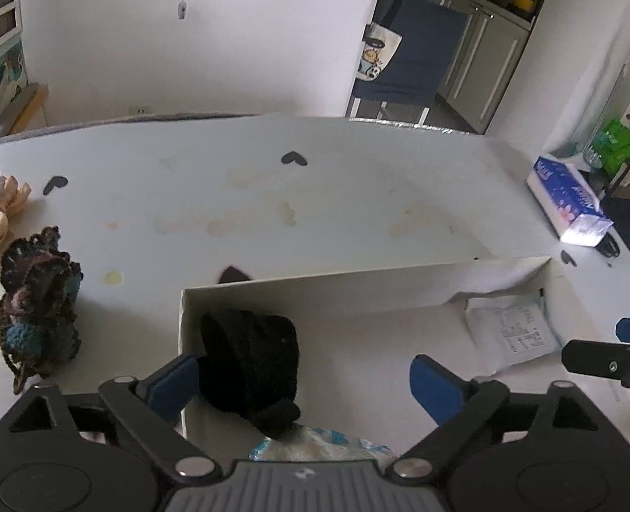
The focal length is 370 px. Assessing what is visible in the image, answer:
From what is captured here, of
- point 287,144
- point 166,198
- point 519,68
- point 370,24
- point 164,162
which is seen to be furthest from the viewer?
point 519,68

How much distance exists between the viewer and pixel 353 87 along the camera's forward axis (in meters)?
1.273

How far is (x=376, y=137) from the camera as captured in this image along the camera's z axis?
45.2cm

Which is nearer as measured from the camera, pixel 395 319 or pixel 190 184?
pixel 395 319

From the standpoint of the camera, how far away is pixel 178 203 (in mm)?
316

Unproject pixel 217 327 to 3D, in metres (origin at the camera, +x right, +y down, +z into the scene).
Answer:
(-0.054, 0.039, 0.198)

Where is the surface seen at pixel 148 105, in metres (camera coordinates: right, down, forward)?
(-0.565, -0.524, 1.104)

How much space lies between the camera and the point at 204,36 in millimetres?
976

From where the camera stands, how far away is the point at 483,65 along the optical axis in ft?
6.137

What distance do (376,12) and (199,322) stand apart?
51.27 inches

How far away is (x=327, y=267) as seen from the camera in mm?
301

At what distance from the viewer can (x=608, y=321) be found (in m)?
0.328

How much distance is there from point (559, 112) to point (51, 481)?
1.991 metres

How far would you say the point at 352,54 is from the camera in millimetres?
1153

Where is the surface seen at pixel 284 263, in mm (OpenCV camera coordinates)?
(-25, 6, 294)

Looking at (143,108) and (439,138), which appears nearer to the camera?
(439,138)

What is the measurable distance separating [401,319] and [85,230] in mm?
275

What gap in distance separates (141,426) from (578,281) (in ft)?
1.505

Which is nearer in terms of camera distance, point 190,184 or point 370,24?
point 190,184

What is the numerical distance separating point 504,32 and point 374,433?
225.3cm

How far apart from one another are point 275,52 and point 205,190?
969mm

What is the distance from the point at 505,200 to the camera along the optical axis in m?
0.427

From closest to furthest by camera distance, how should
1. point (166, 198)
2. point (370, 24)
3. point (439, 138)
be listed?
point (166, 198) → point (439, 138) → point (370, 24)
